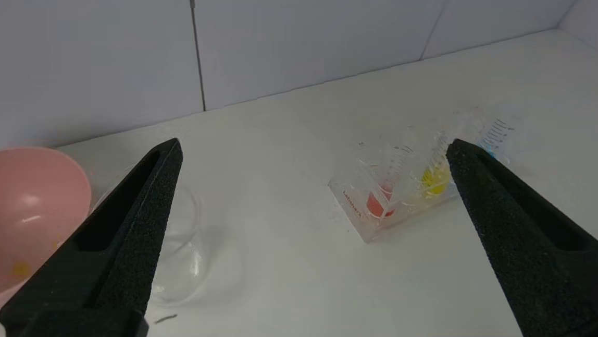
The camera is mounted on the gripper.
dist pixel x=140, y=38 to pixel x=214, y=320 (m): 0.297
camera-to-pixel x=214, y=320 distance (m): 0.314
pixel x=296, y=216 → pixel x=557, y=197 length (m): 0.346
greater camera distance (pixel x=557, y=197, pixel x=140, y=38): pixel x=557, y=197
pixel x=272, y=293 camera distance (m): 0.334
